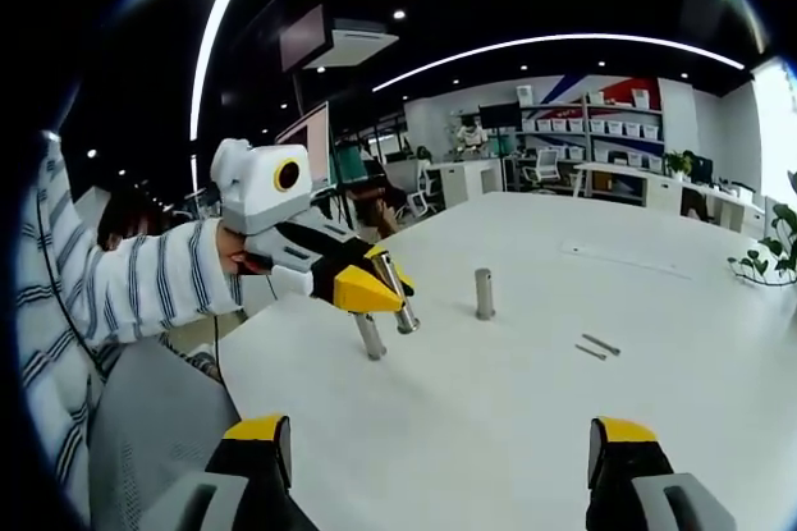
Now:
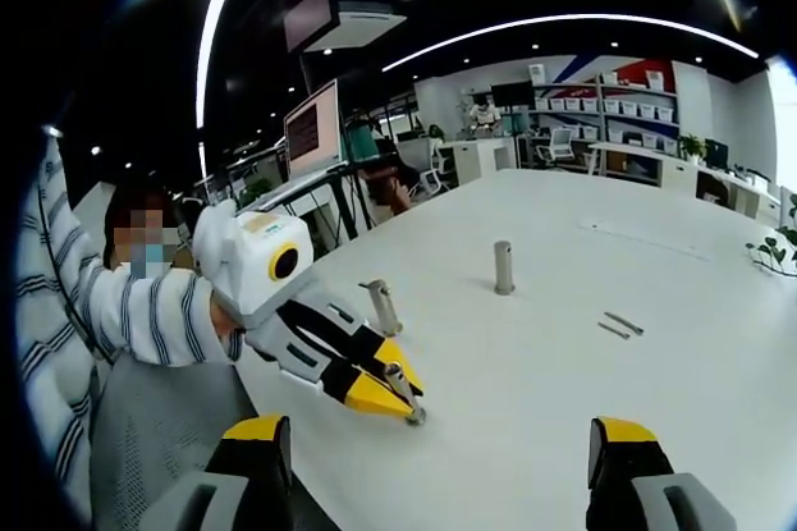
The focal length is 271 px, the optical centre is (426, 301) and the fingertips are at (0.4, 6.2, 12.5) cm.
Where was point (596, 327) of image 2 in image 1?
[574, 349]
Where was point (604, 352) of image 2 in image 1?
[584, 373]
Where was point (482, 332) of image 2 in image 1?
[465, 355]
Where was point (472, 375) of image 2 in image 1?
[456, 396]
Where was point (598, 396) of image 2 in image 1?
[580, 410]
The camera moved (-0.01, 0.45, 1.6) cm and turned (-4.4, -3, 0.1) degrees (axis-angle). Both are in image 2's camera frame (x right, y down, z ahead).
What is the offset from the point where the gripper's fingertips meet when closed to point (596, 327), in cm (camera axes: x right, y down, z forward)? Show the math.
Match in image 1: (574, 349)
Lens distortion: too large to triangulate
Depth: about 24.8 cm
Right of the camera: about 18.1 cm
Down from the camera: about 2.7 cm
Offset = (right, down, depth) - fingertips = (18.1, 2.7, 24.8) - (0.4, 6.2, 12.5) = (17.7, -3.5, 12.3) cm
Would the fingertips close on that exact spot? no
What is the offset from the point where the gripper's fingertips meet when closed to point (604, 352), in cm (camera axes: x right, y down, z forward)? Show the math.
Match in image 1: (584, 373)
Lens distortion: too large to triangulate
Depth: about 22.0 cm
Right of the camera: about 17.3 cm
Down from the camera: about 4.9 cm
Offset = (right, down, depth) - fingertips = (17.3, 4.9, 22.0) - (0.4, 6.2, 12.5) = (16.9, -1.3, 9.5) cm
Would the fingertips close on that exact spot? no
